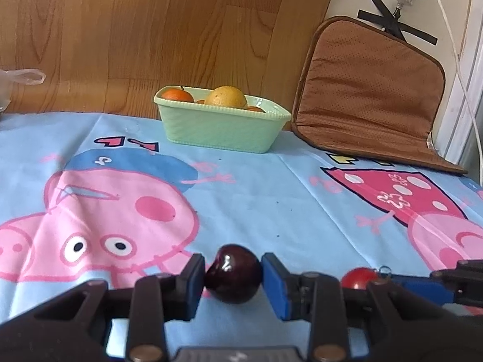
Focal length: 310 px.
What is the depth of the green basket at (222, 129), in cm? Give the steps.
Real size ≈ 15.0 cm
Edge pixels: (159, 112), (282, 128)
Size in the image = √((282 − 159)² + (128 − 112)²) = 124 px
Distance from the camera = focal length × real size ÷ size in the image = 310 × 15.0 ÷ 124 = 37.5 cm
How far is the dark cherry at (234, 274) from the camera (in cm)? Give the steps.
Real size ≈ 2.8 cm
Edge pixels: (220, 301), (249, 250)
Size in the image = √((249 − 220)² + (301 − 250)²) = 59 px
Distance from the camera = focal length × real size ÷ size in the image = 310 × 2.8 ÷ 59 = 14.7 cm
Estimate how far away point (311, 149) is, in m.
0.440
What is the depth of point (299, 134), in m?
0.525
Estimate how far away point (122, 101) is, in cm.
47.5
